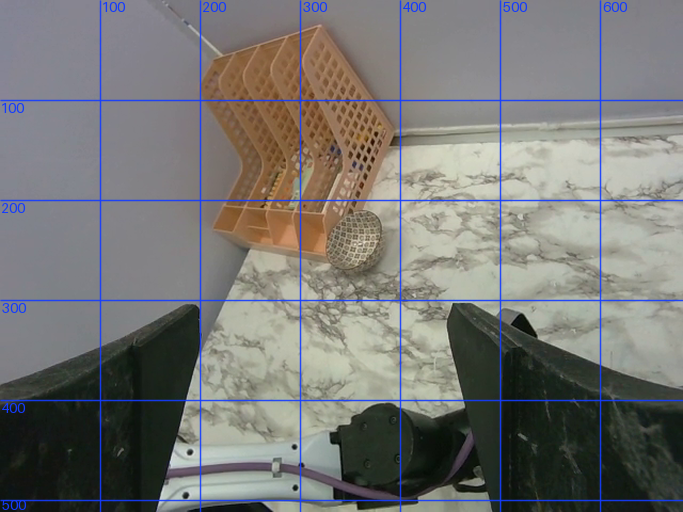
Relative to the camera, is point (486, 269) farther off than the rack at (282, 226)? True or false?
false

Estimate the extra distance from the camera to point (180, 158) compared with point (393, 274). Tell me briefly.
Estimated 15.2 cm.

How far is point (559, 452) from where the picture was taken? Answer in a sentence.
The camera is 7.5 cm from point (559, 452).

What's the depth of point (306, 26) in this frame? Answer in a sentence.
It's about 72.3 cm away.

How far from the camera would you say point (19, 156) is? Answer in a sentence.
Point (19, 156) sits about 67.8 cm away.

